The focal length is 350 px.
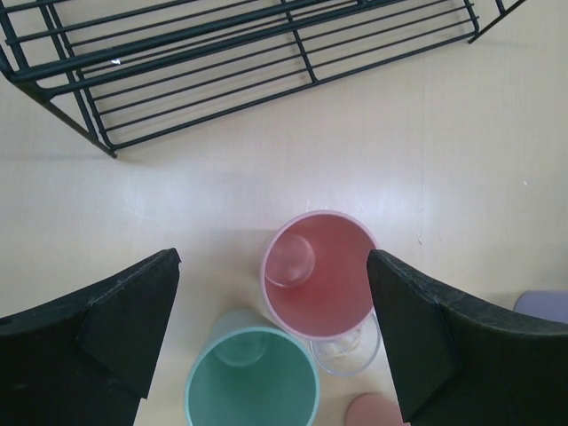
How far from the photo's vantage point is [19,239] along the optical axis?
0.999 ft

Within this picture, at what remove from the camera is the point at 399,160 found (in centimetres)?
38.2

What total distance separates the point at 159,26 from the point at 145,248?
0.716 feet

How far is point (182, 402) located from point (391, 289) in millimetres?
287

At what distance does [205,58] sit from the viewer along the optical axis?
34.5 centimetres

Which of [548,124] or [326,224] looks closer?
[326,224]

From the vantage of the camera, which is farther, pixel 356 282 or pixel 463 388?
pixel 356 282

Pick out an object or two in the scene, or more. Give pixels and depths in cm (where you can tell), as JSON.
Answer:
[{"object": "salmon-pink cup", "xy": [319, 275], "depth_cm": 33.5}, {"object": "sage green cup", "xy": [253, 386], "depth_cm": 30.6}, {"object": "small clear cup", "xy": [350, 350]}, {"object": "dish rack", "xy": [239, 62], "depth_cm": 35.1}]

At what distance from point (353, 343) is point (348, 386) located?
0.149 ft

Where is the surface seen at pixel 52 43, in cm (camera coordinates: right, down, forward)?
(-21.7, -16.2, 31.9)

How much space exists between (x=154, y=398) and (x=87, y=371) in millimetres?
280

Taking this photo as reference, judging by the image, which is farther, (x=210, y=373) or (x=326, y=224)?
(x=210, y=373)

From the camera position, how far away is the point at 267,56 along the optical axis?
14.05 inches

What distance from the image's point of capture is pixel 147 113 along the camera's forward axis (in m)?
0.331

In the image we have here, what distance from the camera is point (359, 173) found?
0.372 meters

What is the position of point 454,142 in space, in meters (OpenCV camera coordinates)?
(0.194, -0.087, 0.397)

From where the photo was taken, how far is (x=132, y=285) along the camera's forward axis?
107 millimetres

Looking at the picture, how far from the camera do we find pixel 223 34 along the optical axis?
13.84 inches
